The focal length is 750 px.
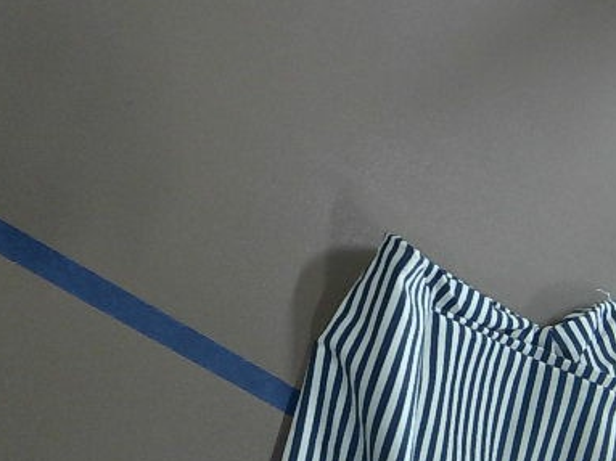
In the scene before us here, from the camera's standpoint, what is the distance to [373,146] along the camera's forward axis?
0.32 m

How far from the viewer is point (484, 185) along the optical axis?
35.0cm

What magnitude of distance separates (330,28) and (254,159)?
0.237ft

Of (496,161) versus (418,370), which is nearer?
(418,370)

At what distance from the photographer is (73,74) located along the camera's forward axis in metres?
0.27

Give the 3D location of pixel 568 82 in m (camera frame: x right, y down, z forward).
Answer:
(0.136, -0.077, 0.385)

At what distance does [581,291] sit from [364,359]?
141mm

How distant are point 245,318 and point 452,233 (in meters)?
0.11

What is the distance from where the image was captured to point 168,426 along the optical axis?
267 millimetres

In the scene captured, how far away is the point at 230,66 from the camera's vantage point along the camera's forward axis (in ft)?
0.97

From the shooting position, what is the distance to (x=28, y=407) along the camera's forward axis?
0.812ft

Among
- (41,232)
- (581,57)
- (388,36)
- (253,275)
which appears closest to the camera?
(41,232)

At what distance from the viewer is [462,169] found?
34.5 centimetres

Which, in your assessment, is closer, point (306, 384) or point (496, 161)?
point (306, 384)

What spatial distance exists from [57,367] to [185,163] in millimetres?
85

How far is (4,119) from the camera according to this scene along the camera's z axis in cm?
25.5

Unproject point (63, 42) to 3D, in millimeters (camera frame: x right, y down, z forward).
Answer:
(-88, -68, 267)

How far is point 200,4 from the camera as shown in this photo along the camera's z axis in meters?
0.29

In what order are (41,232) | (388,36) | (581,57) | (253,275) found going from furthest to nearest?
(581,57)
(388,36)
(253,275)
(41,232)

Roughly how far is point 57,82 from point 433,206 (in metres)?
0.17

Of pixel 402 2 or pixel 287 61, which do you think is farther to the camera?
pixel 402 2

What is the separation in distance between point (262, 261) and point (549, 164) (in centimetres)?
16.5

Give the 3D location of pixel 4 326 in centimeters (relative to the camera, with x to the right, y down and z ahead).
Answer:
(-9.9, 3.1, 24.7)
